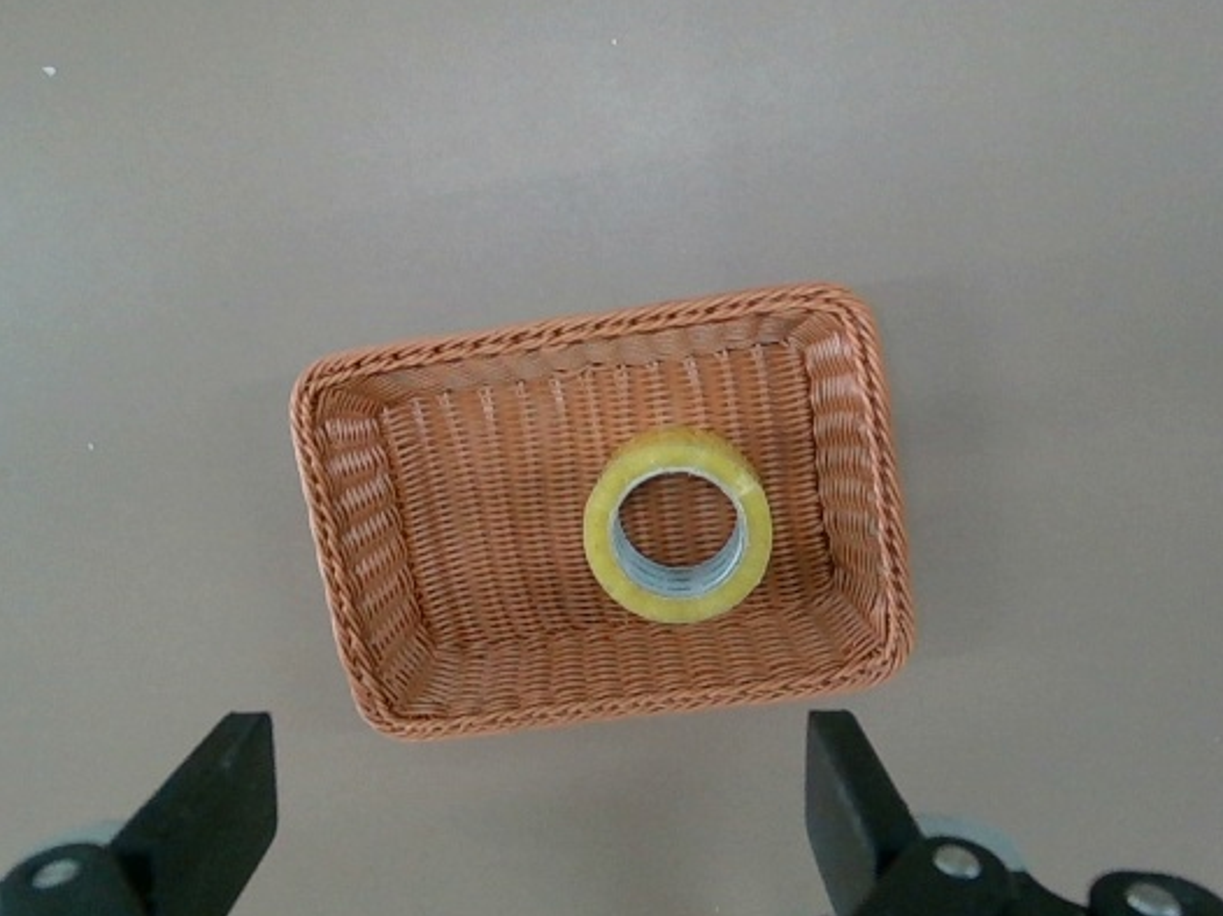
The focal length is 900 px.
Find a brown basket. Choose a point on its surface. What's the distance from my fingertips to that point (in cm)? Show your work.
Where the fingertips would meet: pixel (544, 732), depth ~ 16.4 cm
Brown basket: pixel (456, 452), depth ~ 58.8 cm
Ahead = object depth - fingertip depth = 58.8 - 16.4 = 42.4 cm
Right of the fingertips ~ -8.3 cm
Down from the fingertips ~ -2.3 cm
Straight-line distance = sqrt(ahead**2 + right**2 + down**2) = sqrt(42.4**2 + (-8.3)**2 + (-2.3)**2) = 43.3 cm
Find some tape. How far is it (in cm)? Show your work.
Location: (656, 591)
Opposite edges: (677, 428), (677, 621)
Span in pixels = 621 - 428 = 193 px
Actual span ~ 11.6 cm
Distance from the camera = focal length * actual span / span in pixels = 900 * 11.6 / 193 = 54.1 cm
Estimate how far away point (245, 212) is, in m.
0.577
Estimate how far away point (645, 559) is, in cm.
58.3
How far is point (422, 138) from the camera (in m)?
0.563
